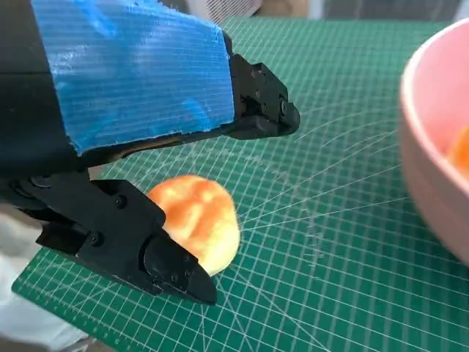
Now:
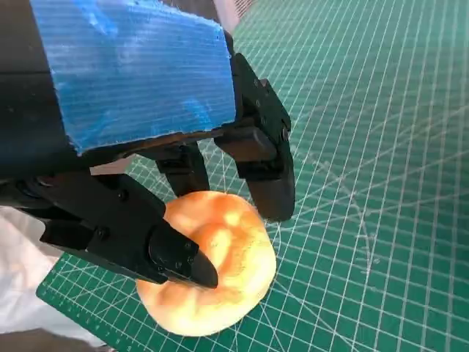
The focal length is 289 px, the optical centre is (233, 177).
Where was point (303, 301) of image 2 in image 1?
[260, 289]
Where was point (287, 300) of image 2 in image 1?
[247, 289]
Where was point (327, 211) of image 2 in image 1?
[282, 214]
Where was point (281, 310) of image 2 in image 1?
[242, 298]
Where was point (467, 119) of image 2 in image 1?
[398, 140]
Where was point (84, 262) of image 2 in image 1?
[61, 258]
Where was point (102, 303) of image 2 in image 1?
[79, 295]
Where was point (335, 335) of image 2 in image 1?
[285, 316]
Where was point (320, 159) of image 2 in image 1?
[279, 169]
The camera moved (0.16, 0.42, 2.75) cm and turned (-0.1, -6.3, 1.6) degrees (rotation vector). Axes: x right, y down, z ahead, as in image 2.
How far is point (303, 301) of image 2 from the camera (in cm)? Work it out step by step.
In image 1: (260, 289)
Lens distortion: small
With the camera's turn undone = (260, 289) rotated by (0.1, 6.3, -1.6) degrees = (296, 289)
Parallax in y = 289 - 301 = -12 px
Pixels from centre = 289 - 177 = 112 px
Depth = (focal length × move down - pixels from centre × move ahead) / parallax = (289 × 0.42 - 112 × 2.75) / (-12) = (121.38 - 308) / (-12) = -186.62 / (-12) = 15.6 cm
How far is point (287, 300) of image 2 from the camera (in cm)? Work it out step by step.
In image 1: (247, 289)
Lens distortion: small
With the camera's turn undone = (247, 289) rotated by (0.1, 6.3, -1.6) degrees = (282, 289)
Parallax in y = 289 - 300 = -11 px
Pixels from centre = 289 - 177 = 112 px
Depth = (focal length × move down - pixels from centre × move ahead) / parallax = (289 × 0.42 - 112 × 2.75) / (-11) = (121.38 - 308) / (-11) = -186.62 / (-11) = 17.0 cm
